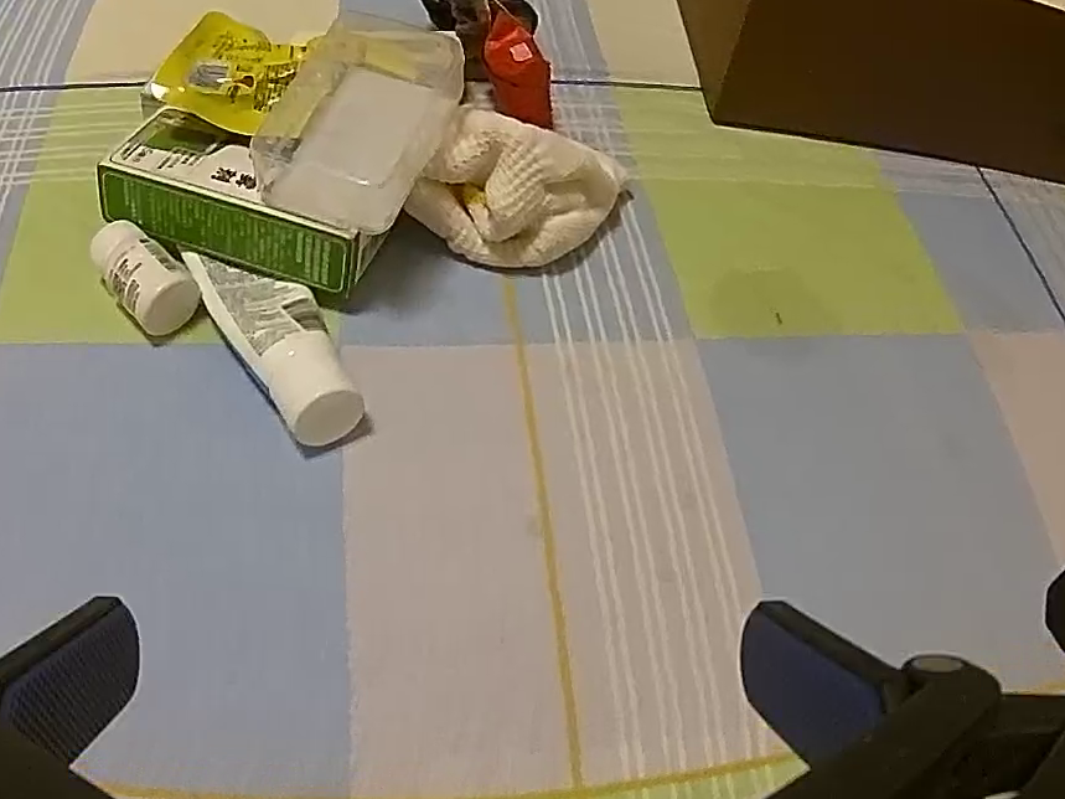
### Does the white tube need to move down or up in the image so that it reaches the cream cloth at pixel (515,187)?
up

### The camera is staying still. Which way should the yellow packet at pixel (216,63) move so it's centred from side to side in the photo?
right

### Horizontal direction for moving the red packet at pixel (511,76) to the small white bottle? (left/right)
left

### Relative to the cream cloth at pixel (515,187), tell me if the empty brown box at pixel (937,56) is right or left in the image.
right

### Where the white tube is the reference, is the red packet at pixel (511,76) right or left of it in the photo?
right

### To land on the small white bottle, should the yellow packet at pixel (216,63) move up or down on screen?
down

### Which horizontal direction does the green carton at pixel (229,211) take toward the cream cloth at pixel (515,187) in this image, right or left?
right

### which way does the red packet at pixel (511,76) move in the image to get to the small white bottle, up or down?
down

